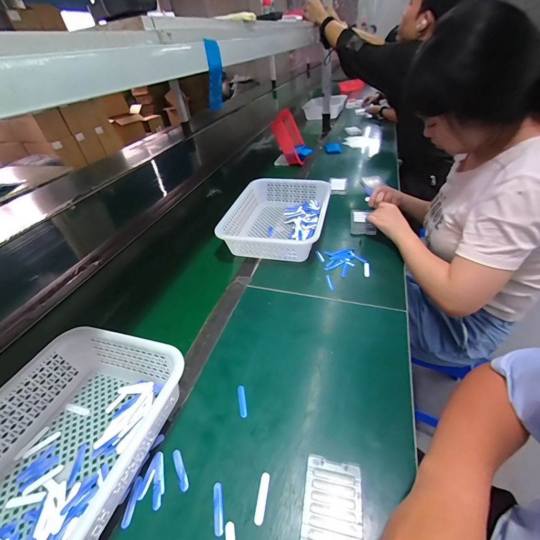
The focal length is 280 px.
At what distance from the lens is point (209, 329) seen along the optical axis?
559mm

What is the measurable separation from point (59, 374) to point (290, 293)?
457 mm

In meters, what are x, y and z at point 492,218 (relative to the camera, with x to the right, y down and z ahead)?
(0.401, -0.093, 0.500)

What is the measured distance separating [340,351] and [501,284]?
0.320 metres

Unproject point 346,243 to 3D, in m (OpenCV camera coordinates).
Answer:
(0.210, -0.072, 0.766)

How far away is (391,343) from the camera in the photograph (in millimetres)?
505

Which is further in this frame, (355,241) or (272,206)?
(272,206)

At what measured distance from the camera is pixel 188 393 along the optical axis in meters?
0.463

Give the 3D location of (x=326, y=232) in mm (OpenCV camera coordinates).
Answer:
(169, -112, 830)

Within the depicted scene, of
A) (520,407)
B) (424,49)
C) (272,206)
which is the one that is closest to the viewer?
(520,407)

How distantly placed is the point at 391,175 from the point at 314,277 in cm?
80.4

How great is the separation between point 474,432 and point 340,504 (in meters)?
0.176

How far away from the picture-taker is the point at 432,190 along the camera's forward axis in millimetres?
1251

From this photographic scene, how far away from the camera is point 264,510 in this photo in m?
0.338

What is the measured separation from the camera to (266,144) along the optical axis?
158.7 cm

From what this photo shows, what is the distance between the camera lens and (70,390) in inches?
19.23

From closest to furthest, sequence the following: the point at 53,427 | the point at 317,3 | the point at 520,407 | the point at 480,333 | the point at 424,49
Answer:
the point at 520,407 < the point at 53,427 < the point at 424,49 < the point at 480,333 < the point at 317,3

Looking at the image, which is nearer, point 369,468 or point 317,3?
point 369,468

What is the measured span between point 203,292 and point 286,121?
89.4 cm

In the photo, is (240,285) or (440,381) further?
(440,381)

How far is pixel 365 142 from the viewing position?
1.513 meters

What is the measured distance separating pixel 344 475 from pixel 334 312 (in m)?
0.287

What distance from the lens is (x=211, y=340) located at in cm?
53.5
